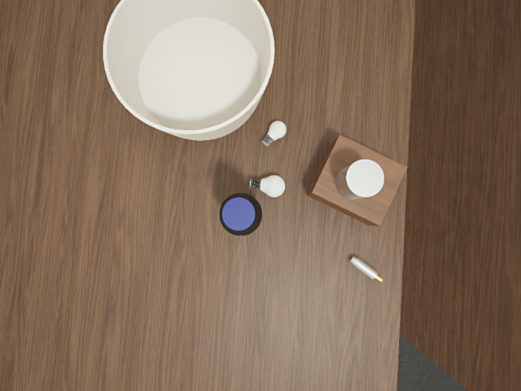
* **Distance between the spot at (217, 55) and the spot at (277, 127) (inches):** 5.0
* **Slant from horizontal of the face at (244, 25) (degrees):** 82
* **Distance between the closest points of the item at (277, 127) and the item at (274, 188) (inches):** 1.5
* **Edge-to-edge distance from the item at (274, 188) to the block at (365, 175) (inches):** 1.2
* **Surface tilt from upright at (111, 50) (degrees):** 6
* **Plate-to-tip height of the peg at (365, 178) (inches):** 2.1
